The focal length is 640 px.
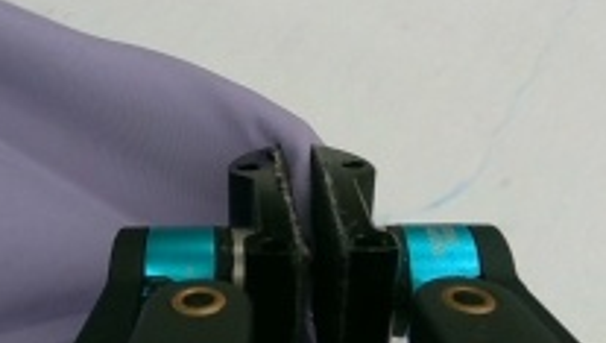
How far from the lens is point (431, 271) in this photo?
0.087 m

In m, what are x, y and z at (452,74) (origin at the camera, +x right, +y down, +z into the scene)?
(0.046, -0.030, 0.210)

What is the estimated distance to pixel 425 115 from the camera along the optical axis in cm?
19.8

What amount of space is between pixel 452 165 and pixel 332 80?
47mm

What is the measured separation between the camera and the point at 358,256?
83 millimetres

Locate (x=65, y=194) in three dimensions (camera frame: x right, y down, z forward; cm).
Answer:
(-5.8, 0.6, 15.1)

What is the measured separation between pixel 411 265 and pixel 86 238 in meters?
0.088

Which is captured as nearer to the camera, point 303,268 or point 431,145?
point 303,268

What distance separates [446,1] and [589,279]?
113 mm

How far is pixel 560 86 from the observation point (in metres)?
0.209

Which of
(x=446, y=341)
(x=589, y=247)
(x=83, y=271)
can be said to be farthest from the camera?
(x=589, y=247)

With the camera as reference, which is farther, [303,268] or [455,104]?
[455,104]

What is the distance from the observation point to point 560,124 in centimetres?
19.9

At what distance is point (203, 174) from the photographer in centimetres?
14.3

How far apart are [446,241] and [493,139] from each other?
111 millimetres

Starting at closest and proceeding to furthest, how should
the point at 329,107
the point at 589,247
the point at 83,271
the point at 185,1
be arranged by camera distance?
the point at 83,271 < the point at 589,247 < the point at 329,107 < the point at 185,1

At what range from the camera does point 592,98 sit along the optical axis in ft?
0.678

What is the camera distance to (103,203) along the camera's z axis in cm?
15.1

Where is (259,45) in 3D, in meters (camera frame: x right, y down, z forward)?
(-0.015, -0.041, 0.214)

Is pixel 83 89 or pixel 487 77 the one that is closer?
pixel 83 89

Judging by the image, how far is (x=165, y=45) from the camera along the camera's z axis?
0.212 m
